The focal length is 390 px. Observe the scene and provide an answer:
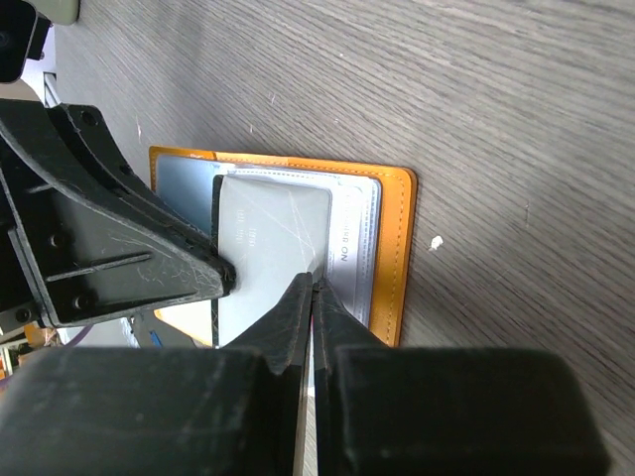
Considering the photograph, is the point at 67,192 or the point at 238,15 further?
the point at 238,15

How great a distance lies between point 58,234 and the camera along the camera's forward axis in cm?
16.4

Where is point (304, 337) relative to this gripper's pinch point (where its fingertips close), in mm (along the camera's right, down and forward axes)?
(-1, 5, -60)

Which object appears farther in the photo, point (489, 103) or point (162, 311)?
point (162, 311)

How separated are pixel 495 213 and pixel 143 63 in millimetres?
283

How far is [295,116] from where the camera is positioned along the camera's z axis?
0.168 metres

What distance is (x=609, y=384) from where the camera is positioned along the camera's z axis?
95mm

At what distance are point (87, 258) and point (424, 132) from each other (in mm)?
148

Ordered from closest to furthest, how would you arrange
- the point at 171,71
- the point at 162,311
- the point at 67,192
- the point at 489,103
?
1. the point at 489,103
2. the point at 67,192
3. the point at 162,311
4. the point at 171,71

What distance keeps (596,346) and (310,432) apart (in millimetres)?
140

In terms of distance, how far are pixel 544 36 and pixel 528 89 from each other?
12 mm

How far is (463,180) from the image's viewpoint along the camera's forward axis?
0.115 m

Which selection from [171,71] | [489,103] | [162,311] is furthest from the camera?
[171,71]

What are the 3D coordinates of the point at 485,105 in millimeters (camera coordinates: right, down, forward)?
(46, -37, 107)

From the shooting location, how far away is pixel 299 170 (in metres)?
0.154

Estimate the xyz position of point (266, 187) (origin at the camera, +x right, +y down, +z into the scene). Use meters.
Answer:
(-0.021, -0.020, 0.156)

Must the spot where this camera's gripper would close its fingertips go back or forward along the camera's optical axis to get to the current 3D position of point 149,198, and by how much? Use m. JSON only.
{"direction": "forward", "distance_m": 0.031}

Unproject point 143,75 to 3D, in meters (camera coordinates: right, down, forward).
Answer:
(-0.133, -0.122, 0.291)

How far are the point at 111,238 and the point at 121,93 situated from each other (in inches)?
8.90

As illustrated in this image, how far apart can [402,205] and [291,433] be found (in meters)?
0.085

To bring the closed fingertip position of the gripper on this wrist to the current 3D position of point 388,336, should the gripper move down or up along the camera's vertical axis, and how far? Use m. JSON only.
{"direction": "down", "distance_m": 0.018}

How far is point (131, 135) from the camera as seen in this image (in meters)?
0.329

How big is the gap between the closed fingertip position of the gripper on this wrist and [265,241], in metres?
0.027

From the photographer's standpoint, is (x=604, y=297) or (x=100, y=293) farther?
(x=100, y=293)

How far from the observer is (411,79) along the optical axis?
0.124 meters

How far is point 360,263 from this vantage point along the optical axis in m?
0.140

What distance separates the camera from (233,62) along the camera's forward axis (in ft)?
0.648
